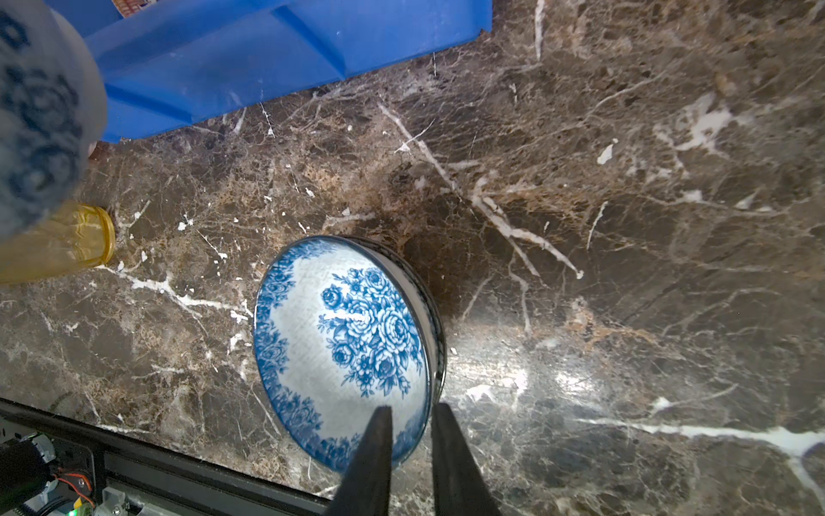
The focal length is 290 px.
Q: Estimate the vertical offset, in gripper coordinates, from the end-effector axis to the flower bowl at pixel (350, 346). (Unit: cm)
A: The TCP, moving up or down in the gripper's frame to center on the flower bowl at pixel (350, 346), needs to go 3.4 cm down.
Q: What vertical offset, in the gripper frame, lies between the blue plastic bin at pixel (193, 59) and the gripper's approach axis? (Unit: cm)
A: In the tool frame, the up-or-down offset from the tool line to the blue plastic bin is 10.7 cm up.
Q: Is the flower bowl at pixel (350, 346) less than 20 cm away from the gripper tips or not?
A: Yes.
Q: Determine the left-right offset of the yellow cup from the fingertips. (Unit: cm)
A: The horizontal offset in the image from the tool tip to the yellow cup is 32.0 cm to the left.
